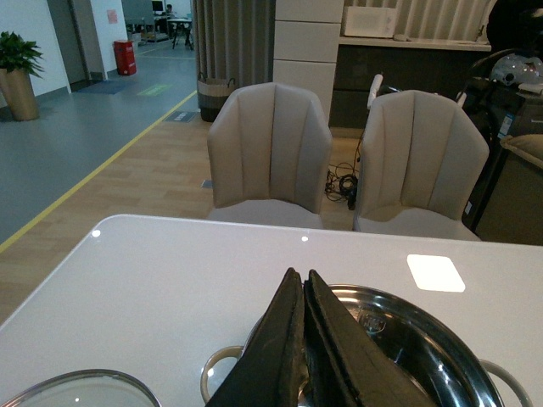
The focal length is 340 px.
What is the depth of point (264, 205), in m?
1.441
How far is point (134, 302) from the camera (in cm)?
57.3
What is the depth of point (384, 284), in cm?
63.6
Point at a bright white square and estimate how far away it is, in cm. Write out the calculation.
Pixel: (434, 273)
Opposite edges: (411, 271), (459, 274)
Apparent span = √((459 − 411)² + (274 − 271)²) = 48 px
True span ≈ 9.4 cm
Depth = focal length × true span / apparent span = 340 × 9.4 / 48 = 66.6 cm
